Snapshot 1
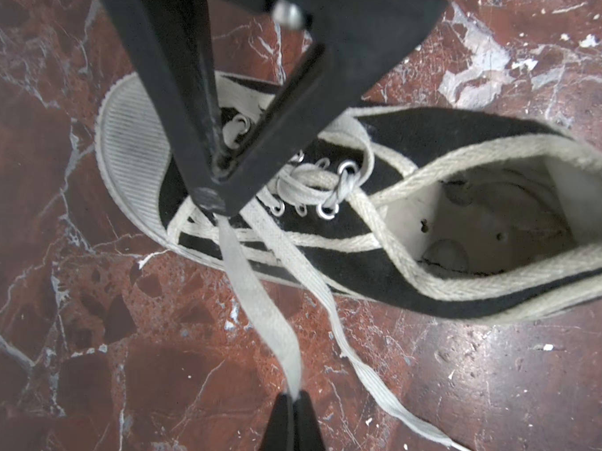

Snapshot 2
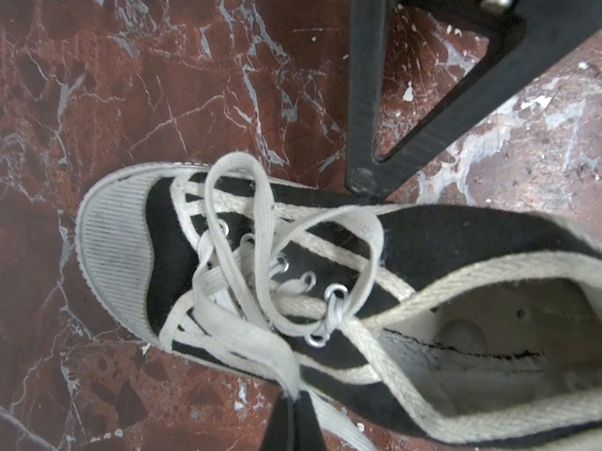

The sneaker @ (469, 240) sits 94 mm from the camera.
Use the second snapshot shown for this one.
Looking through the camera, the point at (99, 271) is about 142 mm away.
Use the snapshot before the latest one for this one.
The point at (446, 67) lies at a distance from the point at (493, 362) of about 160 mm.
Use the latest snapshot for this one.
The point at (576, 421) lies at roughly 85 mm from the camera.
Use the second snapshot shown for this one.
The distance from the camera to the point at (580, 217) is 145 mm.
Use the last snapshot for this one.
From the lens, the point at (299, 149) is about 163 mm away.
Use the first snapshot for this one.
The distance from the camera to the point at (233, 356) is 187 mm.
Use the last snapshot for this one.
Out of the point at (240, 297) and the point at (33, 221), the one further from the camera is the point at (33, 221).
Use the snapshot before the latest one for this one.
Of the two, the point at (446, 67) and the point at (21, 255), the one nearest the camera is the point at (446, 67).
